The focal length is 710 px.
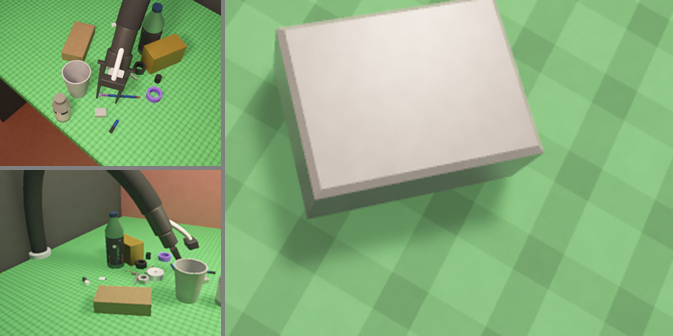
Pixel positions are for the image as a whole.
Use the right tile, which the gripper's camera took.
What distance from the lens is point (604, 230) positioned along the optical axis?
11.9 centimetres

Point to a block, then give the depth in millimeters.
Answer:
(403, 103), 99 millimeters

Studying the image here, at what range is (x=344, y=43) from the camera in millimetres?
99

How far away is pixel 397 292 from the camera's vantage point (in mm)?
107

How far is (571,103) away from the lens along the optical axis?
12.3cm

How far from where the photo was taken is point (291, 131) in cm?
10.3

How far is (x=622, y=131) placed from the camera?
124mm

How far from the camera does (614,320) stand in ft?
0.377
